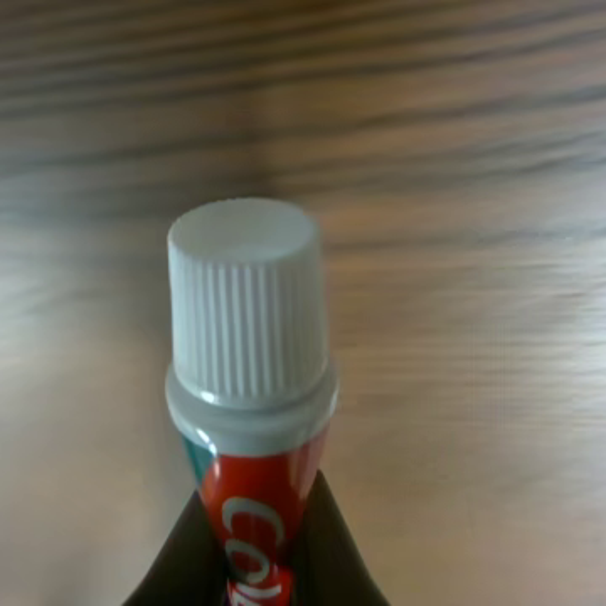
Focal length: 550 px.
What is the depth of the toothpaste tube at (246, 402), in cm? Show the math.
Actual size ≈ 2.2 cm
Endpoints: (169, 402), (335, 402)
Size in the image = 335 − 169 = 166 px
Distance = focal length × actual size ÷ size in the image = 550 × 2.2 ÷ 166 = 7.3 cm
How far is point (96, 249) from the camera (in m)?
0.10
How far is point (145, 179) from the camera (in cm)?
8.4
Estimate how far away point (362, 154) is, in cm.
7.3
